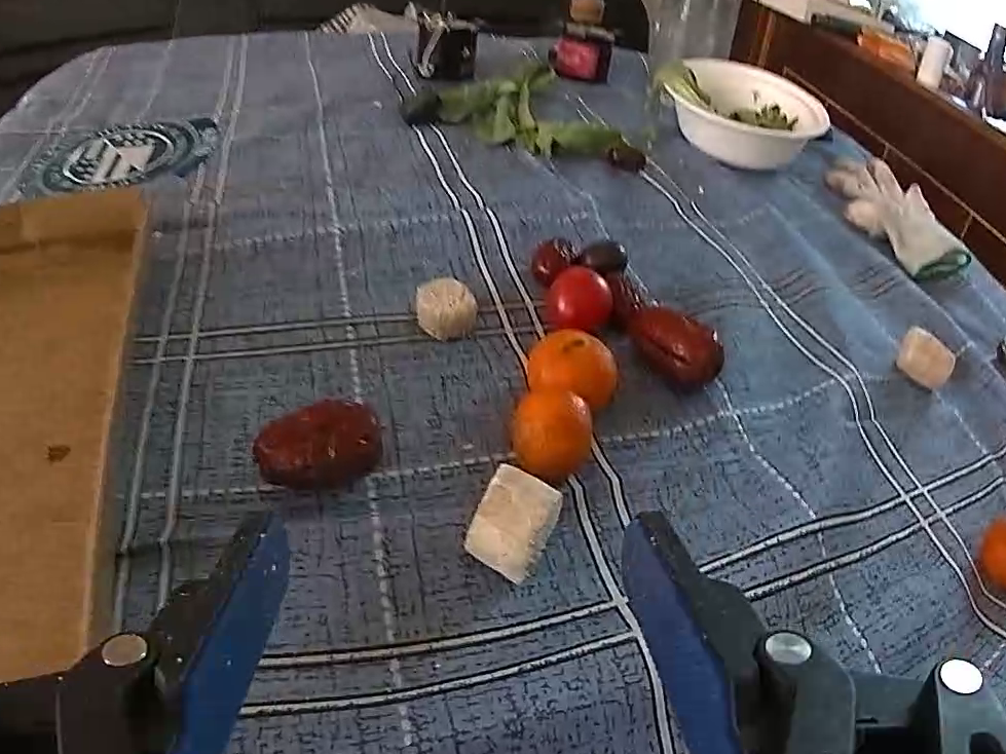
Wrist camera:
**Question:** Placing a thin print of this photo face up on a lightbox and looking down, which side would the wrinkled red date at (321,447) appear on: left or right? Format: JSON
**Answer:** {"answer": "left"}

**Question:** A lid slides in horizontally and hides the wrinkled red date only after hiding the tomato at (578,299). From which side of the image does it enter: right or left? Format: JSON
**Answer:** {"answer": "right"}

